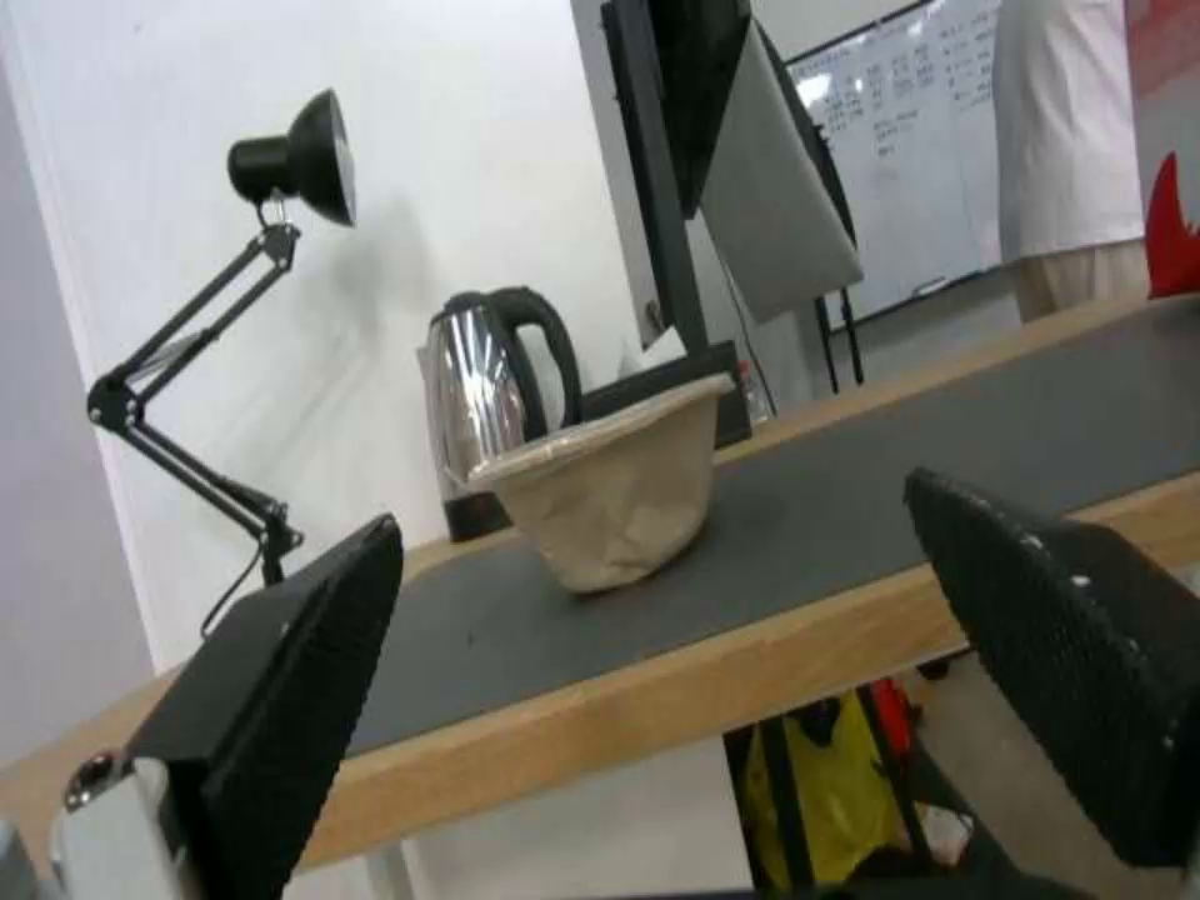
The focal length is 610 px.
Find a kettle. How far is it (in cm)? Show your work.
Location: (485, 408)
Opposite edges: (429, 421), (580, 403)
Apparent size = sqrt((580 - 429)**2 + (421 - 403)**2) = 152 px
True size ~ 19.9 cm
Distance from the camera = focal length * true size / apparent size = 610 * 19.9 / 152 = 79.9 cm
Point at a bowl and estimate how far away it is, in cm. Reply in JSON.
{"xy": [610, 495], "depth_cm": 32.3}
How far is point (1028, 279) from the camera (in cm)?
122.0
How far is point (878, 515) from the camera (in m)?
0.337
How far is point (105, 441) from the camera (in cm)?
94.0
